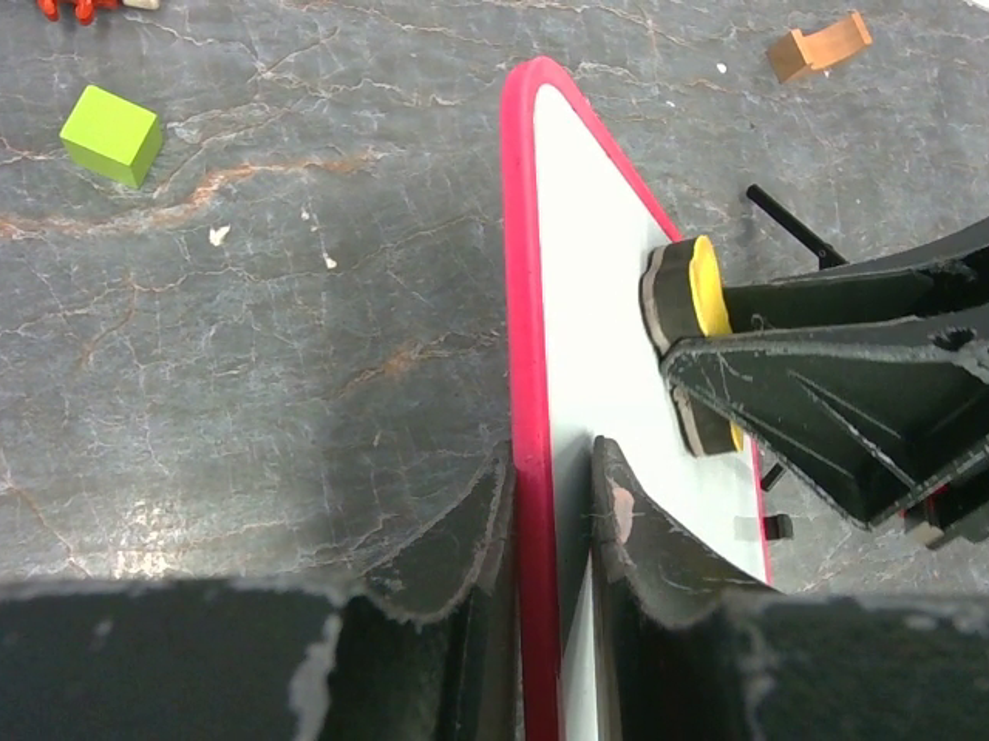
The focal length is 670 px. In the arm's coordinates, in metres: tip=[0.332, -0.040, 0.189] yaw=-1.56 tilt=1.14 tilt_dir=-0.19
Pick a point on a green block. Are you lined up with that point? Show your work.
Green block: pixel (110, 135)
Spot straight below the gripper: (406, 489)
Offset right in the image ≈ -0.127 m
Offset up in the image ≈ 0.134 m
Image right, in the arm's axes = (cos(yaw), sin(yaw)) = (cos(-1.56), sin(-1.56)) = (0.011, -1.000)
Image up, in the arm's axes = (-sin(yaw), cos(yaw)) = (1.000, 0.011)
Move = offset right × image right + offset up × image up = -0.127 × (0.011, -1.000) + 0.134 × (1.000, 0.011) = (0.133, 0.128) m
Target = tip + move = (0.332, -0.040) + (0.133, 0.128) = (0.465, 0.088) m
Length of the move = √(0.133² + 0.128²) = 0.185 m
Lined up (within 0.02 m)? 0.185 ≥ 0.02, so no
